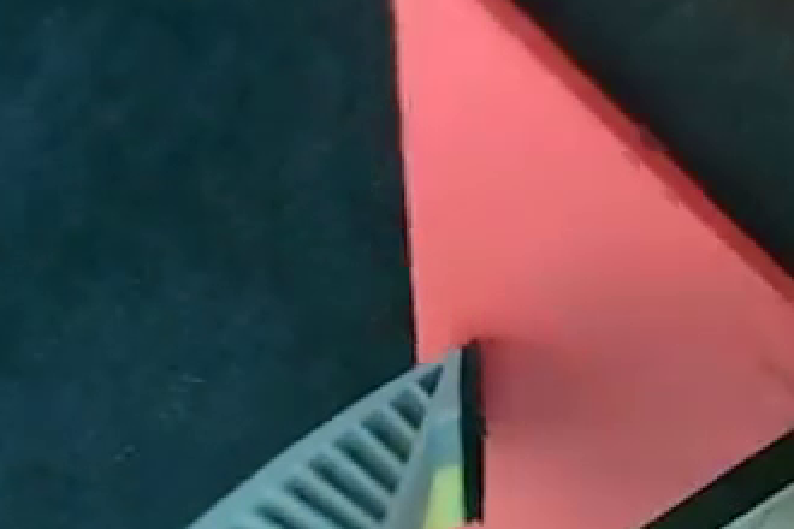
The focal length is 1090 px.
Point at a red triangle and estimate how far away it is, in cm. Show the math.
Pixel: (564, 277)
Edges: (411, 283), (769, 258)
Size in the image = sqrt((769 - 411)**2 + (283 - 258)**2) = 359 px
True size ~ 3.9 cm
Depth = focal length * true size / size in the image = 1090 * 3.9 / 359 = 11.8 cm
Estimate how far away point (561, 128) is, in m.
0.107
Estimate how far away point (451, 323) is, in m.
0.121
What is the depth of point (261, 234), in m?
0.122
